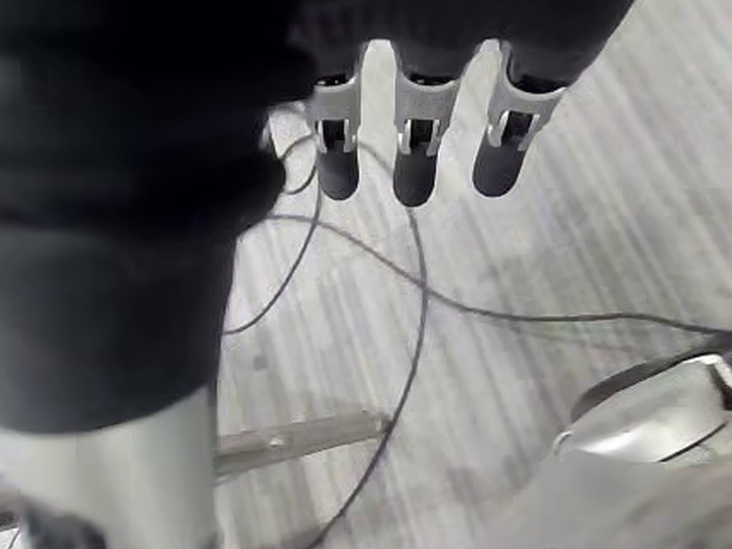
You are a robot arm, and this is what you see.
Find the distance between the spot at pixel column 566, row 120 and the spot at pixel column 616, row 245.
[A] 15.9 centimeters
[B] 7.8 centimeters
A

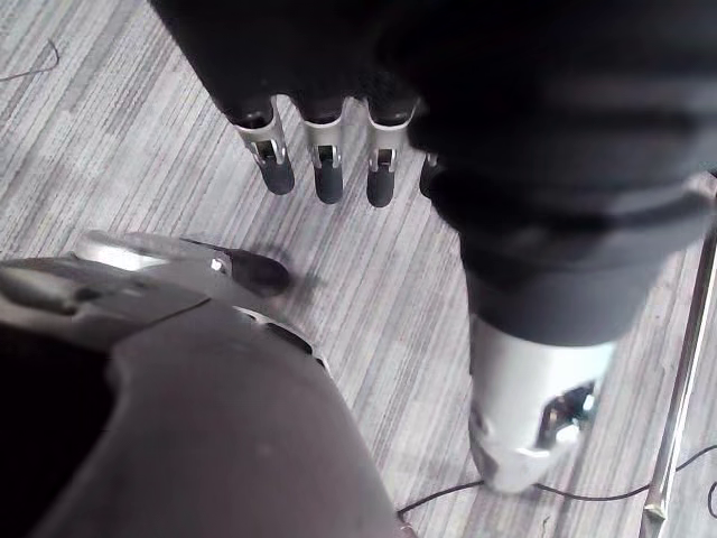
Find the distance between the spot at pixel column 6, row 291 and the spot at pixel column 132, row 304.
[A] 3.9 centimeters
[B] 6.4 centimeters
A

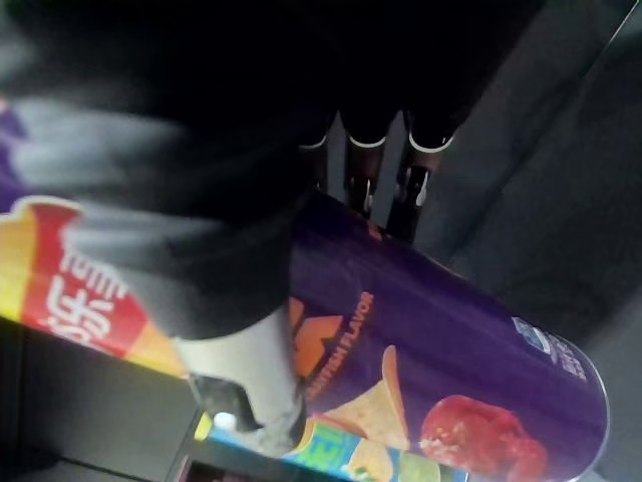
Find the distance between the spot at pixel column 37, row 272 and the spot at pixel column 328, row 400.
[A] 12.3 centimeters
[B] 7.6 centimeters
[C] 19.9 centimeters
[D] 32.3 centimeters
B

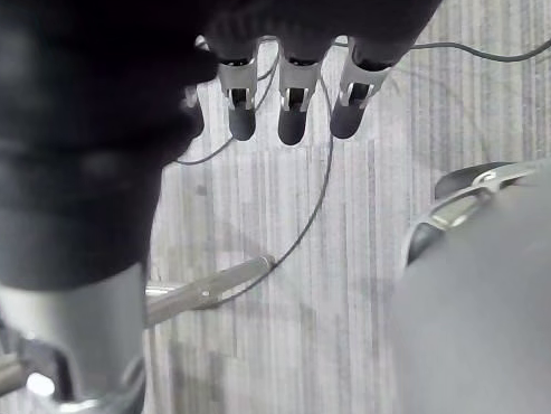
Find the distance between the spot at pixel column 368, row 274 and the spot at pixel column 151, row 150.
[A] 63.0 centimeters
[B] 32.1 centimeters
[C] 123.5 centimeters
A

